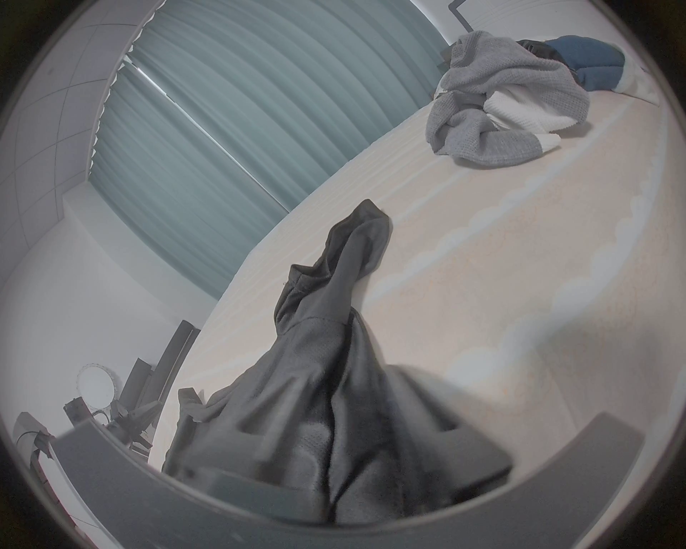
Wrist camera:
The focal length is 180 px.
**Question:** What distance is the spot at pixel (324,147) from the camera at, in metres? Tell me briefly.
**Answer:** The spot at pixel (324,147) sits about 1.100 metres away.

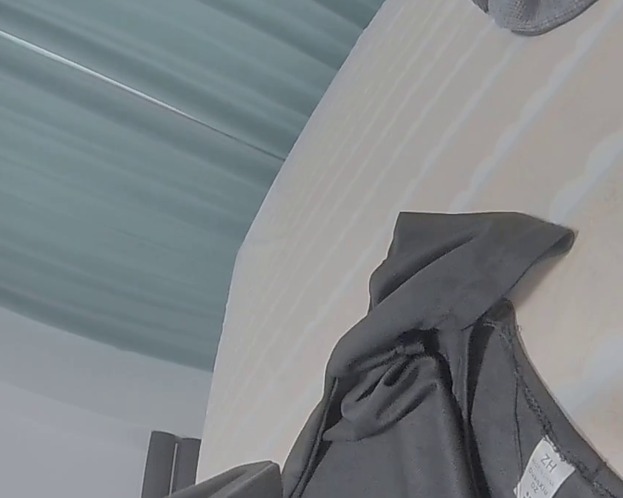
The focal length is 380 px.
**Question:** What distance is the spot at pixel (460,249) from the camera at, in metres? Tell me briefly.
**Answer:** The spot at pixel (460,249) sits about 0.178 metres away.

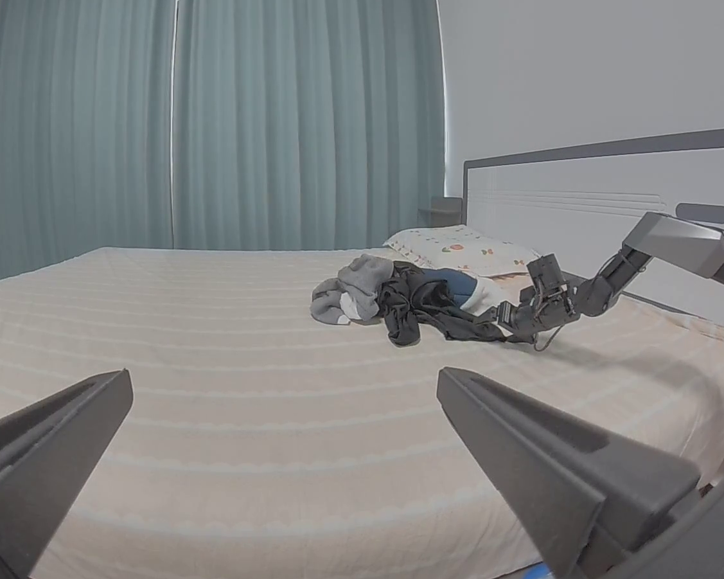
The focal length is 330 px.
**Question:** What distance is the spot at pixel (370,155) from the camera at, in metres? Tell me briefly.
**Answer:** The spot at pixel (370,155) sits about 1.901 metres away.

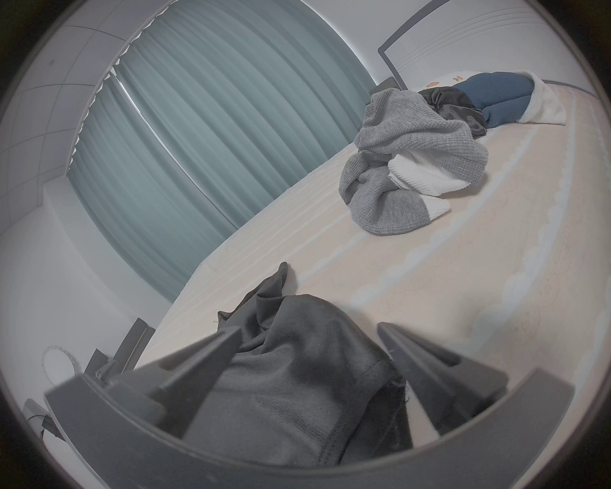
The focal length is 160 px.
**Question:** What distance is the spot at pixel (443,209) from the camera at, in metres? Tell me briefly.
**Answer:** The spot at pixel (443,209) sits about 0.125 metres away.

